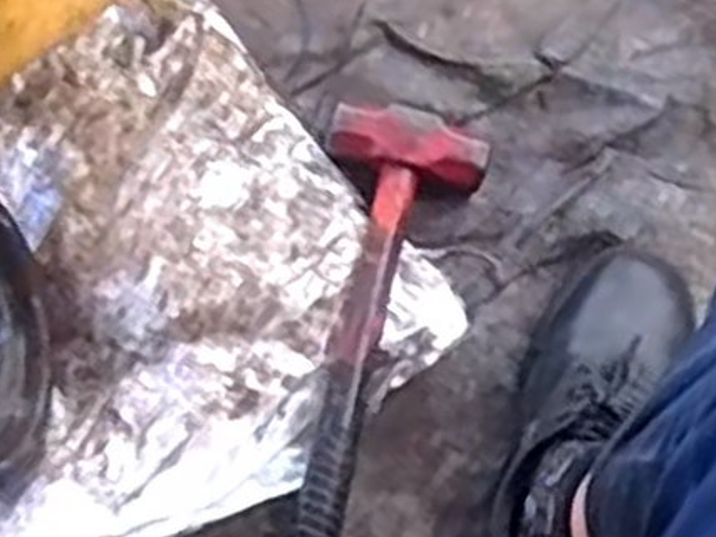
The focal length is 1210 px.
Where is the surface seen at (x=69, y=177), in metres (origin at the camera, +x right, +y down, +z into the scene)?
(-0.188, -0.059, 0.778)

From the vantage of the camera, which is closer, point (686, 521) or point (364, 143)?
point (686, 521)

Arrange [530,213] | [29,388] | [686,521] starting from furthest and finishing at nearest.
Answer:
[530,213] > [29,388] > [686,521]

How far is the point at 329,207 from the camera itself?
2.640 ft

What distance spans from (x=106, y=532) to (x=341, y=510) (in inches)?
5.63

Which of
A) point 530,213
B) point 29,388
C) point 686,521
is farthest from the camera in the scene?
point 530,213

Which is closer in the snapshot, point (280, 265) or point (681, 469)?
point (681, 469)

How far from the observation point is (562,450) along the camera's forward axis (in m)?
0.679

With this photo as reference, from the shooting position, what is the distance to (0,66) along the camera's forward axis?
2.720ft

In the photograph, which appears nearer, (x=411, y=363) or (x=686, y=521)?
(x=686, y=521)

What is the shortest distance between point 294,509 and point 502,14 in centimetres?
37.4

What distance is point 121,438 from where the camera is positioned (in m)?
0.763

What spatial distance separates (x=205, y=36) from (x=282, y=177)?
113 millimetres

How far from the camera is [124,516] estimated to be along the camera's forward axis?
74.3 cm

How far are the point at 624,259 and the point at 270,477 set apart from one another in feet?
0.874

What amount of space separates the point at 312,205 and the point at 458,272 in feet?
0.352

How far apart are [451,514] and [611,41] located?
34.5 centimetres

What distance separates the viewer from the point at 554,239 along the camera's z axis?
2.680ft

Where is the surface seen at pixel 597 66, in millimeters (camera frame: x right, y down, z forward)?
(167, -141, 843)

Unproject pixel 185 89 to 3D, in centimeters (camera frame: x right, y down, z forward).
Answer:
(-11.6, -12.0, 80.6)

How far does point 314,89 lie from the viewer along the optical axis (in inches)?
32.91

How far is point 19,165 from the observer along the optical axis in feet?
2.607

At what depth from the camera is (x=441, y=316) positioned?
781 mm
